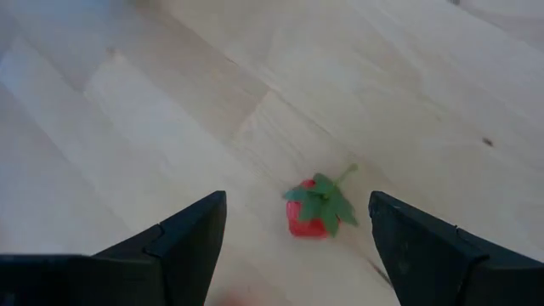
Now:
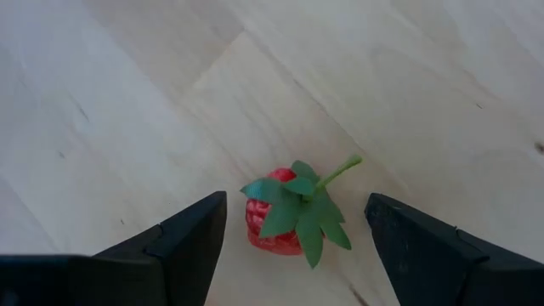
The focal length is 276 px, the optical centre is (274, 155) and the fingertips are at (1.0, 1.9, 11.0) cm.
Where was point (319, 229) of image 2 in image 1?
[335, 215]
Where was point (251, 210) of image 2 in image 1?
[289, 208]
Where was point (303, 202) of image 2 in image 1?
[323, 199]
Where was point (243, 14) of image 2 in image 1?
[267, 79]
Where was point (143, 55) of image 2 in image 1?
[200, 115]
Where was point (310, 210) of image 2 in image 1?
[328, 203]
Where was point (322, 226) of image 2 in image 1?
[337, 213]
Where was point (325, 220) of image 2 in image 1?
[338, 208]
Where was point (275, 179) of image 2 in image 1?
[303, 187]
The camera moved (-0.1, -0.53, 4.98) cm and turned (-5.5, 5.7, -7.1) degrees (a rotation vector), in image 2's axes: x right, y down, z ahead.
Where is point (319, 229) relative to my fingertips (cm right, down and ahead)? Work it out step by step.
In image 1: (335, 215)
Lens distortion: small
Without the rotation = (335, 215) rotated by (5.5, -5.7, 7.1) degrees = (300, 192)
Parallax in y = 192 − 229 = -37 px
Pixels from centre = 192 − 155 = 37 px
Depth = (focal length × move down − pixels from centre × move ahead) / parallax = (276 × (-0.53) − 37 × 4.98) / (-37) = (-146.28 − 184.26) / (-37) = -330.54 / (-37) = 8.9 cm
Right of the camera = (x − centre x) × depth / focal length = (319 − 274) × 8.9 / 276 = 1.5 cm
Down from the camera = (y − centre y) × depth / focal length = (229 − 155) × 8.9 / 276 = 2.4 cm
From the fingertips = (right, down, depth) − fingertips = (1.5, 2.4, 8.9) − (1.0, 1.9, 11.0) = (0.5, 0.5, -2.1) cm
Between the fingers? yes
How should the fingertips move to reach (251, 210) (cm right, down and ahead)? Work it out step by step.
In image 1: (289, 208)
Lens distortion: small
Without the rotation = (289, 208) rotated by (5.5, -5.7, 7.1) degrees = (257, 181)
Parallax in y = 181 − 210 = -29 px
Pixels from centre = 181 − 155 = 26 px
Depth = (focal length × move down − pixels from centre × move ahead) / parallax = (276 × (-0.53) − 26 × 4.98) / (-29) = (-146.28 − 129.48) / (-29) = -275.76 / (-29) = 9.5 cm
Right of the camera = (x − centre x) × depth / focal length = (251 − 274) × 9.5 / 276 = -0.8 cm
Down from the camera = (y − centre y) × depth / focal length = (210 − 155) × 9.5 / 276 = 1.9 cm
From the fingertips = (right, down, depth) − fingertips = (-0.8, 1.9, 9.5) − (1.0, 1.9, 11.0) = (-1.8, 0.0, -1.5) cm
Between the fingers? yes
